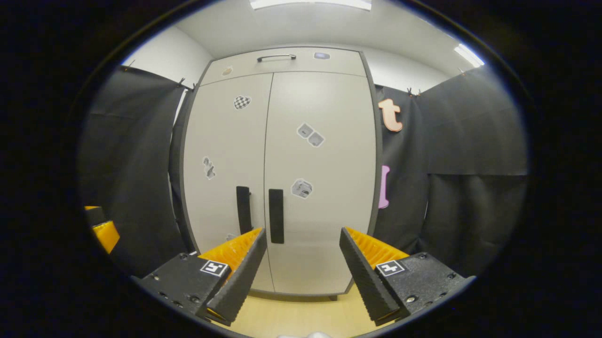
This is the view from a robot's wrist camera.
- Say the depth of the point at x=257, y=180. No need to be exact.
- 344 mm
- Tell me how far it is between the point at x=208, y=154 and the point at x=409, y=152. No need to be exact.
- 1190 mm
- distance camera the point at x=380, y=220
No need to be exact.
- 918 mm
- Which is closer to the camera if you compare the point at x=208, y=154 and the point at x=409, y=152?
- the point at x=208, y=154
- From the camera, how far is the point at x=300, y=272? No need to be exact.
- 358 mm
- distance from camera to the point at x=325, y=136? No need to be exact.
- 331 mm
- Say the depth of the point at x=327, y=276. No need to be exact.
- 357 mm
